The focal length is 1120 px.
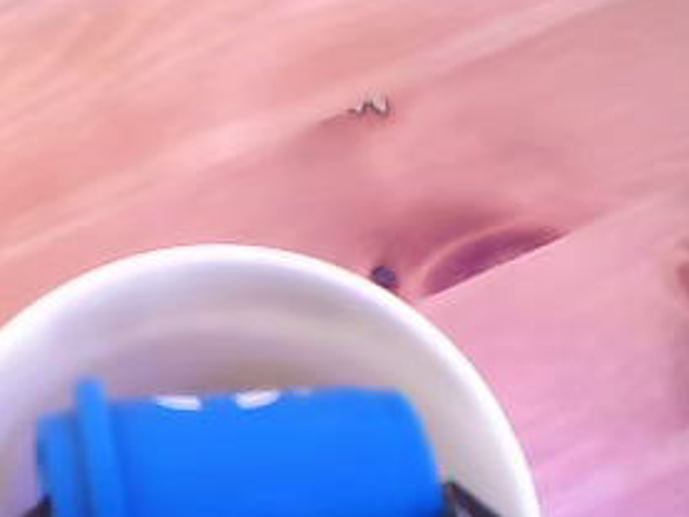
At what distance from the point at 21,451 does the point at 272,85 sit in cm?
12.9

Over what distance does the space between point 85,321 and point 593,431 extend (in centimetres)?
12.3

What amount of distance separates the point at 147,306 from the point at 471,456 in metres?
0.05

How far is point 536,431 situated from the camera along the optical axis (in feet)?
0.77

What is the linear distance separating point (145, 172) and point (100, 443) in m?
0.14

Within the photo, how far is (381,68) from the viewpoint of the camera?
0.846 feet

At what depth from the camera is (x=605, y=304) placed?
0.806ft

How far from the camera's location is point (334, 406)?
12.7 centimetres

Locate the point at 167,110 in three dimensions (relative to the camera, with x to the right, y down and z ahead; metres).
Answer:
(-0.039, -0.033, 0.246)

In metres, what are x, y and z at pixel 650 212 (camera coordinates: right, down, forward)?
(0.066, -0.010, 0.255)

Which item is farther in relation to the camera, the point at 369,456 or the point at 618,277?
the point at 618,277

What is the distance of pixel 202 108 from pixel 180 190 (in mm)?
21

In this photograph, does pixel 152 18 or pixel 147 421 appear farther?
pixel 152 18

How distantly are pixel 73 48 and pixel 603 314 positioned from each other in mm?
129

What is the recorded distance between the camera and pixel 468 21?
0.27 m

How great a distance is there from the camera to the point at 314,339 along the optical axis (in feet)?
0.52

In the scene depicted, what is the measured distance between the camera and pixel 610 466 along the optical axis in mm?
233

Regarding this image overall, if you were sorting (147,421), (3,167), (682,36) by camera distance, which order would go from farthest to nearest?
(682,36)
(3,167)
(147,421)

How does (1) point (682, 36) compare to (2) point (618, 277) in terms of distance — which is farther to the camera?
(1) point (682, 36)

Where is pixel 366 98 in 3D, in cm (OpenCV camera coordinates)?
(0.5, -3.6, 25.5)

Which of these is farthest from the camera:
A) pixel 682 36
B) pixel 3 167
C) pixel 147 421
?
pixel 682 36

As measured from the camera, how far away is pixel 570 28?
0.883ft

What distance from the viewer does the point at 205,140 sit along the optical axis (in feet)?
0.80
